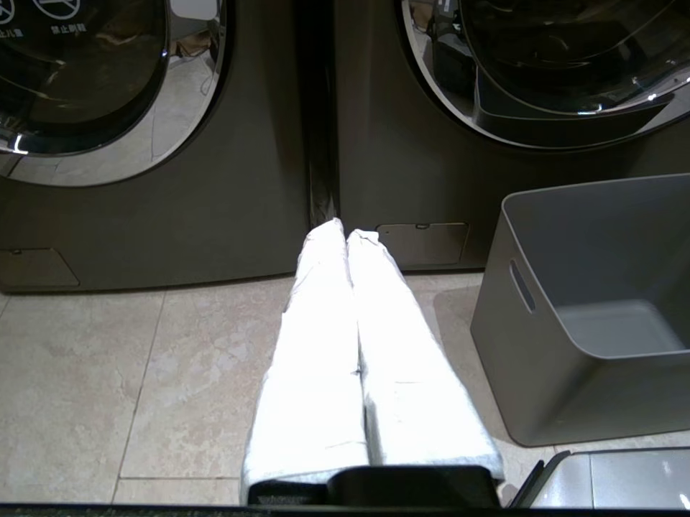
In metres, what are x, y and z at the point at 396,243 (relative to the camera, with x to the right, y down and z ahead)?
(0.093, -0.028, 0.886)

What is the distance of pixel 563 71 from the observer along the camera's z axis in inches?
25.82

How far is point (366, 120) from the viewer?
26.98 inches

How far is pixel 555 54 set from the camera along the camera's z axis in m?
0.643

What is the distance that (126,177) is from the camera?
0.690m

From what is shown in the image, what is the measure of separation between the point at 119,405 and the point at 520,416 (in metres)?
0.654

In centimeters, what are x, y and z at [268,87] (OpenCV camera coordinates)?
(-10.7, -23.8, 64.1)

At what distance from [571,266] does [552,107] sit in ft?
0.910

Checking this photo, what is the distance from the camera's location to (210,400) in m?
0.791

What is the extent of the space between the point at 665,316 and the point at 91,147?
999 millimetres

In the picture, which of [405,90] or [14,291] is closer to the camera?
[405,90]

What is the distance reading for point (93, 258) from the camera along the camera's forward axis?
33.59 inches

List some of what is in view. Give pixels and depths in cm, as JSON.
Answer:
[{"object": "basket", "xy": [532, 358], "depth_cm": 63.3}]

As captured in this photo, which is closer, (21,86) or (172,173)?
(21,86)

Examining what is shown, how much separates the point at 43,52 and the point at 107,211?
0.278m

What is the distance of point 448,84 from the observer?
0.630m

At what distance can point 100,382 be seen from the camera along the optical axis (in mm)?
813

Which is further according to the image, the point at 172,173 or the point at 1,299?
the point at 1,299
